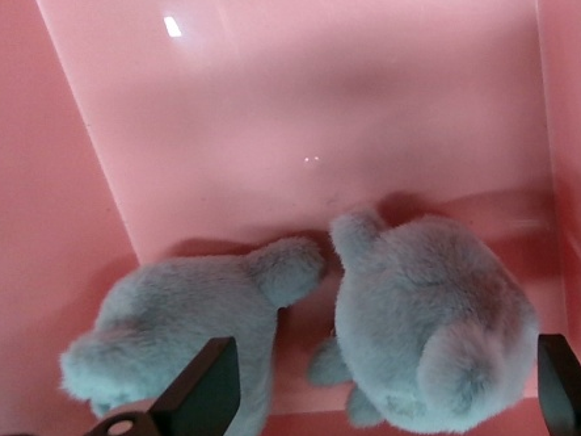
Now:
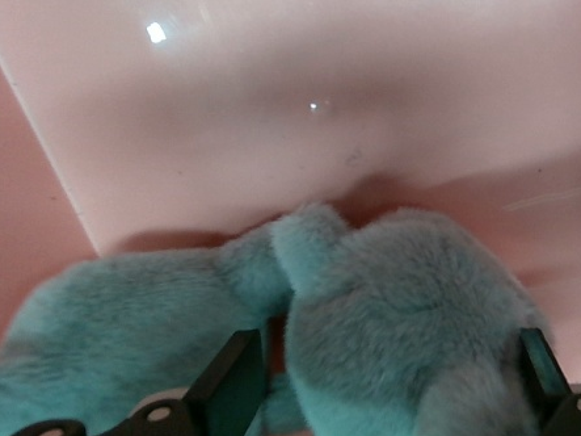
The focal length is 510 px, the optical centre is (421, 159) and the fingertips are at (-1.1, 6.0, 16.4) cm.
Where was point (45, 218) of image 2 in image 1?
[103, 227]
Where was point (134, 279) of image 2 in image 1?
[192, 277]
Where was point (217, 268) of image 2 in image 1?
[247, 271]
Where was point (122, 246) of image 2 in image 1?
[167, 253]
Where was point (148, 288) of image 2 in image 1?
[203, 284]
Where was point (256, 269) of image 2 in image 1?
[276, 273]
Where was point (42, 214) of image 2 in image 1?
[101, 224]
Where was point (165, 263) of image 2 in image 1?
[210, 266]
